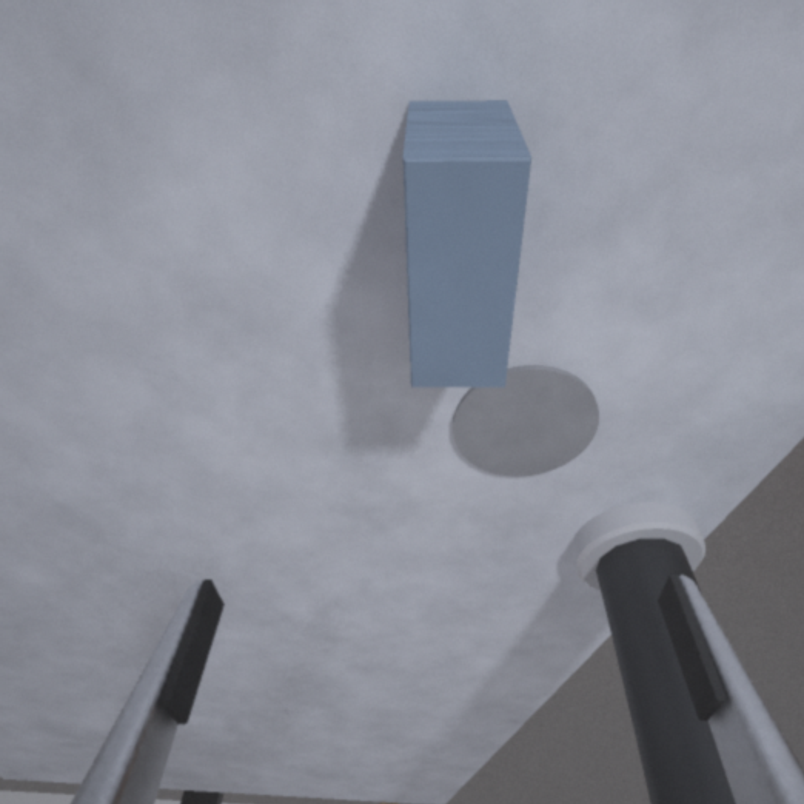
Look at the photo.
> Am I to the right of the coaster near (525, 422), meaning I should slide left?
No
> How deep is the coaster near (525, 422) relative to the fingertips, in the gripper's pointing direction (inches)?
The coaster near (525, 422) lies ahead of the gripper tips, along the gripper axis, by 7.2 in.
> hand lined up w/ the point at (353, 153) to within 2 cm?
No
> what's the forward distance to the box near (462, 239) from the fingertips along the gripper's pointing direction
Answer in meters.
The axial distance from the jaws to the box near (462, 239) is 0.114 m.
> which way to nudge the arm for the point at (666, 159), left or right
To reach the point at (666, 159), the hand has to go right.
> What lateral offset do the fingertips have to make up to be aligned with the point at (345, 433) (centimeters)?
Relative to the jaws, the side-to-side position of the point at (345, 433) is 5.3 cm to the left.
